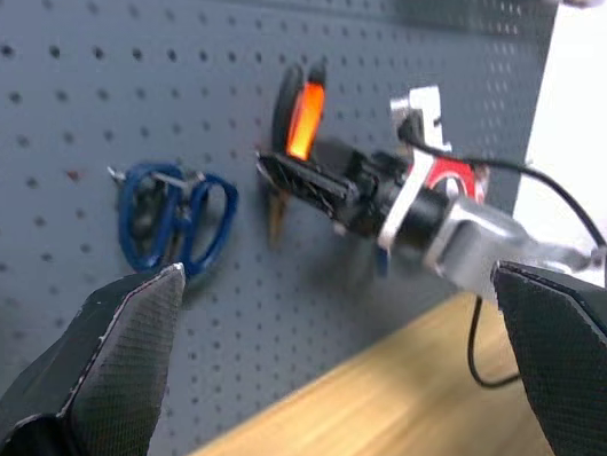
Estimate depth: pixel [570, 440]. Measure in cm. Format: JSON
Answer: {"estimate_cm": 7.5}
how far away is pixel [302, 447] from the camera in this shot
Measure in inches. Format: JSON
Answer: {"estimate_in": 17.0}
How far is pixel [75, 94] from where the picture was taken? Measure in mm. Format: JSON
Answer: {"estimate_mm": 262}
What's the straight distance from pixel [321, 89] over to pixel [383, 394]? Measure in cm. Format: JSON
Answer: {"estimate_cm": 33.9}
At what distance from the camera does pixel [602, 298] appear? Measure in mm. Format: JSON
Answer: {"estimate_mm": 77}
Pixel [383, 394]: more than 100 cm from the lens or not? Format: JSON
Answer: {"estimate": false}
